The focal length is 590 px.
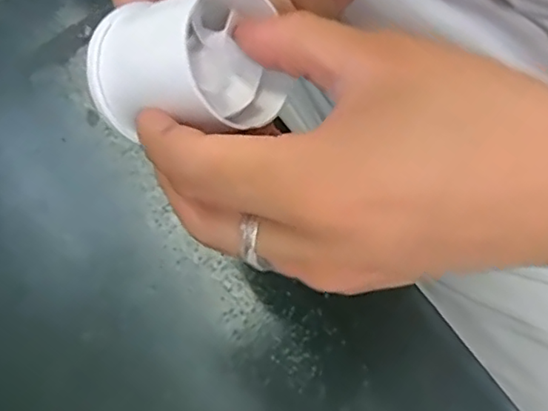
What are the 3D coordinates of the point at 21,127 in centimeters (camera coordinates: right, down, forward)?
(-14.9, -4.7, 34.5)

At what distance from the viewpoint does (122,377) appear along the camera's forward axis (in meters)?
0.30

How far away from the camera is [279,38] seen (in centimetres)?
19.7

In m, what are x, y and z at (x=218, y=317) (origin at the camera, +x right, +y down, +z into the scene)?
(-0.029, 0.058, 0.311)

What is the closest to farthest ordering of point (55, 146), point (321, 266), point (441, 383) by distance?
point (321, 266) < point (441, 383) < point (55, 146)

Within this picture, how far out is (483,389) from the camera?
0.29m

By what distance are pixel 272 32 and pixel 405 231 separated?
85 mm

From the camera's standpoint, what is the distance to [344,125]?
0.16 meters

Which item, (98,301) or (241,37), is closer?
(241,37)

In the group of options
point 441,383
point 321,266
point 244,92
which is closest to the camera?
point 321,266

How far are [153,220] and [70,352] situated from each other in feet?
0.26

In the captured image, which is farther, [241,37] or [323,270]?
[241,37]

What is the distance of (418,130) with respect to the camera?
6.06 inches

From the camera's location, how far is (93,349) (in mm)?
308

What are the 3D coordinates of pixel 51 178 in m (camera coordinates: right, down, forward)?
(-0.127, -0.016, 0.337)

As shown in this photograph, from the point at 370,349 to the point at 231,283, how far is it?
0.08 m

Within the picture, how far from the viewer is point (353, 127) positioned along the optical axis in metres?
0.16

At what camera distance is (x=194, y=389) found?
0.30 metres

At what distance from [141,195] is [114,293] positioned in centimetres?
5.5

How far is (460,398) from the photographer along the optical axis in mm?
293

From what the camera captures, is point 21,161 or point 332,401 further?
point 21,161

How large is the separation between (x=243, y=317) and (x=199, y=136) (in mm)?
158

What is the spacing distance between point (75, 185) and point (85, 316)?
0.07 metres
